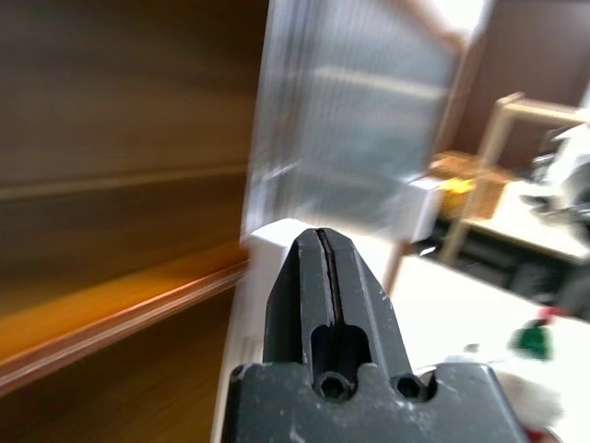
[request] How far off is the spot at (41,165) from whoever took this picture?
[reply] Approximately 3.9 inches.
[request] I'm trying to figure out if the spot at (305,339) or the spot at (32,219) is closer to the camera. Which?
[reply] Pretty sure it's the spot at (305,339).
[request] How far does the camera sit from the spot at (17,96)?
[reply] Close to 3.5 inches.
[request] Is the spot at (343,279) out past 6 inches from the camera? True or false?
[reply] false
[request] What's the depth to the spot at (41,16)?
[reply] I'd estimate 3.5 inches.
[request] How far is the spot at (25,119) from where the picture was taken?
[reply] The camera is 3.6 inches from the spot at (25,119).
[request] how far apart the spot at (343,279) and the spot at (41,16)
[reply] Straight line: 3.8 inches.
